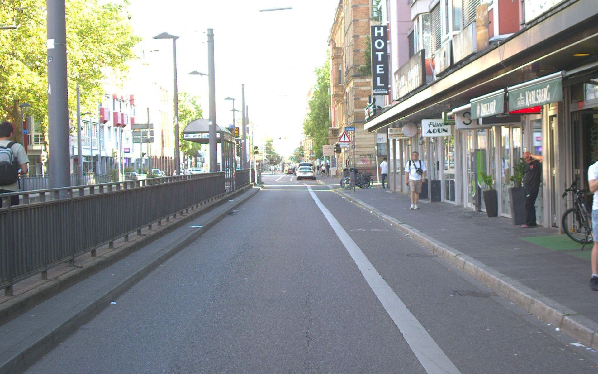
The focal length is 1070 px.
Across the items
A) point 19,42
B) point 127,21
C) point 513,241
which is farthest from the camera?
point 127,21

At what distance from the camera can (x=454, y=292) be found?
1270 centimetres

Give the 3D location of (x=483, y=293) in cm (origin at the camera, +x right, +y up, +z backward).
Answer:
(224, -131, -1278)

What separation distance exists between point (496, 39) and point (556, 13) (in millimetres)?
5884

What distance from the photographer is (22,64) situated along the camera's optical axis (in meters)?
70.4

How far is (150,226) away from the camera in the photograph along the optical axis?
18.7 meters

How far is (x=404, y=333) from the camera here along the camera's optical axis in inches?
378

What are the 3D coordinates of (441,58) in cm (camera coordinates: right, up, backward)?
(434, 372, -3208)

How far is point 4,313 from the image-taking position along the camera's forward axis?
891 cm

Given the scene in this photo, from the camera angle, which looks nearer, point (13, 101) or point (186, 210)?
point (186, 210)

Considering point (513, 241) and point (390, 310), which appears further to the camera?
point (513, 241)

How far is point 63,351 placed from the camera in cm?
864

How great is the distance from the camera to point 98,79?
77125mm

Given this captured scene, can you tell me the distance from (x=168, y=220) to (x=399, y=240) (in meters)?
4.63

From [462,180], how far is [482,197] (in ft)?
20.8

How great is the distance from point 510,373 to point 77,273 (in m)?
5.68

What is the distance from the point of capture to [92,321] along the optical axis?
10099 millimetres

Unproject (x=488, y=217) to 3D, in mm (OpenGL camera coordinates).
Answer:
(4420, -789, -24692)

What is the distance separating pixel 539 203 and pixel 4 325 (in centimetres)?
1476

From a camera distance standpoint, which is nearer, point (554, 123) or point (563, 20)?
point (563, 20)

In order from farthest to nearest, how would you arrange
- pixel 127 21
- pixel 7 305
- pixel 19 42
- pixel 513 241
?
1. pixel 127 21
2. pixel 19 42
3. pixel 513 241
4. pixel 7 305

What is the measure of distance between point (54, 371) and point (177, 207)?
15.0 meters

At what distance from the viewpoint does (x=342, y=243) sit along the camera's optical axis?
19753 millimetres
